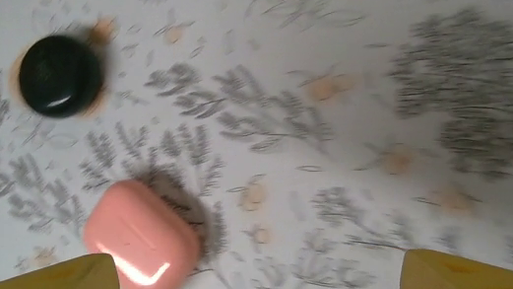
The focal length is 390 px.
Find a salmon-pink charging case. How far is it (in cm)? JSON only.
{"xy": [152, 246], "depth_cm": 17.8}
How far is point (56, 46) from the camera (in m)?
0.213
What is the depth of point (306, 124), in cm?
18.7
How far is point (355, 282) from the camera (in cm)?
17.1
